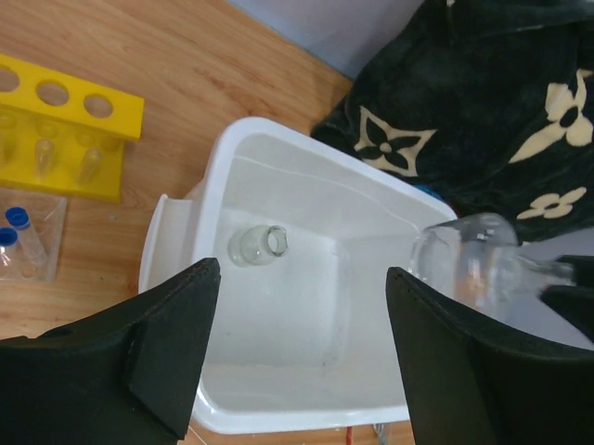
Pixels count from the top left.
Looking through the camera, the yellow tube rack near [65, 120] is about 28.4 centimetres away.
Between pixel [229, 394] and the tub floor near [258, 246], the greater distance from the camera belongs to the tub floor near [258, 246].
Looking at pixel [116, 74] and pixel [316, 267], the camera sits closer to pixel [116, 74].
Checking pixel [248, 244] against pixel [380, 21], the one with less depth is pixel [248, 244].
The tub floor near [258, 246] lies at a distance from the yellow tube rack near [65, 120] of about 20.6 centimetres.
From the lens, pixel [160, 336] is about 9.2 centimetres away.
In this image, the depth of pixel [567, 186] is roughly 60.1 centimetres.
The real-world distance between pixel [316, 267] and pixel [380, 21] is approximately 39.1 centimetres.
